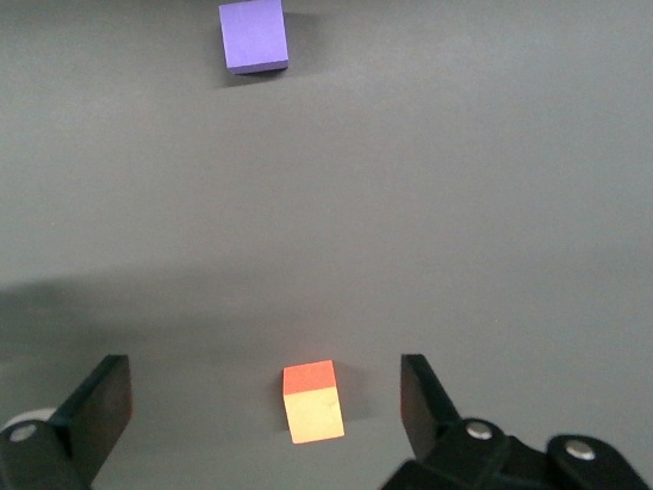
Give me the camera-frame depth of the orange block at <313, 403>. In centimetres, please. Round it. 52 centimetres
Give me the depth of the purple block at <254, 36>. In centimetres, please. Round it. 45 centimetres
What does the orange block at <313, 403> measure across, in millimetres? 63 millimetres
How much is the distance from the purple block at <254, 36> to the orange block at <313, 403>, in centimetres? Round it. 40 centimetres
